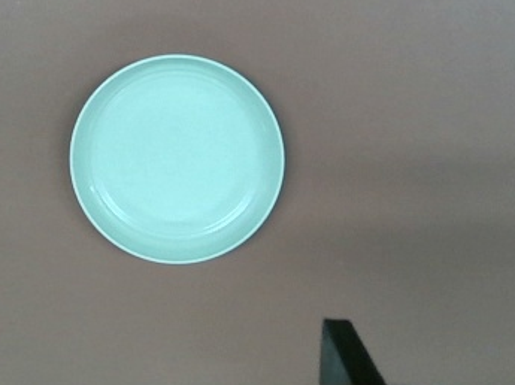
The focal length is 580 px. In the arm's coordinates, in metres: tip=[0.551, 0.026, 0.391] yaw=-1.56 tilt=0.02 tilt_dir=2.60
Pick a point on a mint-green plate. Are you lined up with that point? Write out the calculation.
Mint-green plate: at (176, 138)
Spot straight below the gripper: (184, 128)
Offset right in the picture ≈ -0.007 m
Offset up in the picture ≈ -0.009 m
Picture right, in the arm's axes = (cos(yaw), sin(yaw)) = (cos(-1.56), sin(-1.56)) = (0.011, -1.000)
Picture up, in the arm's axes = (-sin(yaw), cos(yaw)) = (1.000, 0.011)
Move = offset right * picture right + offset up * picture up = -0.007 * (0.011, -1.000) + (-0.009) * (1.000, 0.011) = (-0.009, 0.007) m
Goal = tip + move = (0.551, 0.026) + (-0.009, 0.007) = (0.542, 0.033) m
Distance to move = sqrt((-0.009)^2 + 0.007^2) = 0.011 m
Lined up (within 0.02 m)? 0.011 < 0.02, so yes
